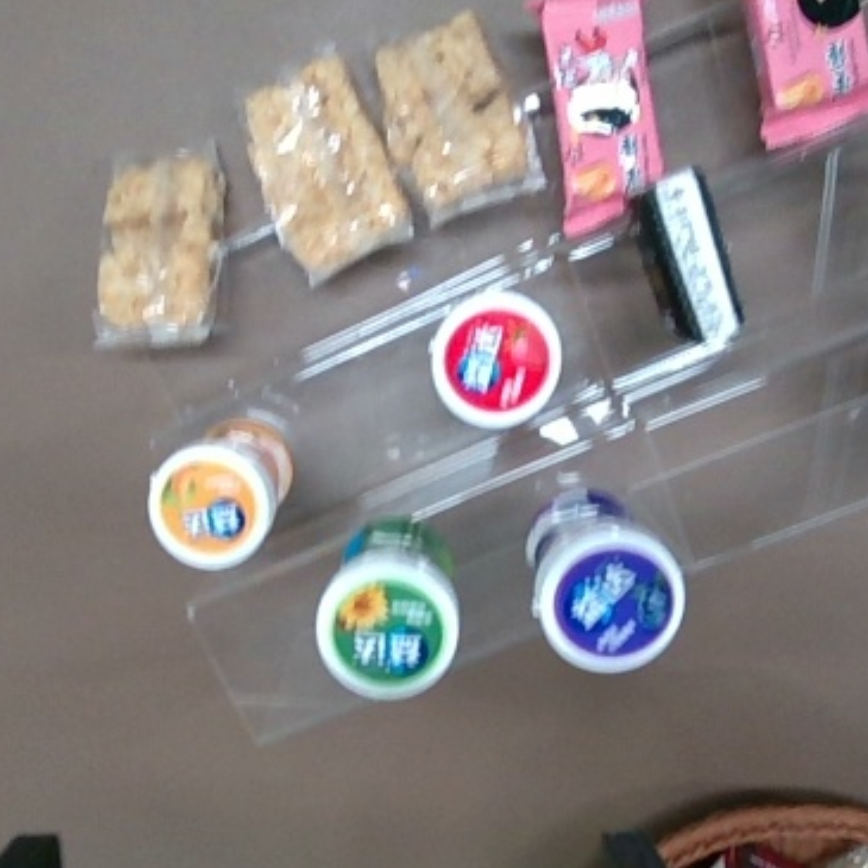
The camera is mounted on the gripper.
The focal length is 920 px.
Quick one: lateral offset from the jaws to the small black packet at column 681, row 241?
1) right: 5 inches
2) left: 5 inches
1)
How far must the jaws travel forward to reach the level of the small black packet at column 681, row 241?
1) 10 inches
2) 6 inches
1)
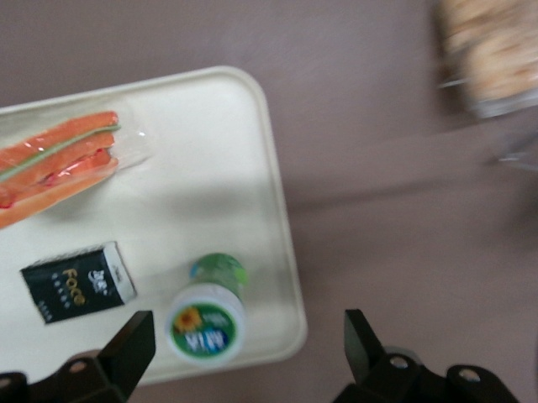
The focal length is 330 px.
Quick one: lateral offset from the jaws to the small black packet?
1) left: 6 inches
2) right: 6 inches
1)
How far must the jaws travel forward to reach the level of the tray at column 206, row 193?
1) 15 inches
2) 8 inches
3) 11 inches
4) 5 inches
4)
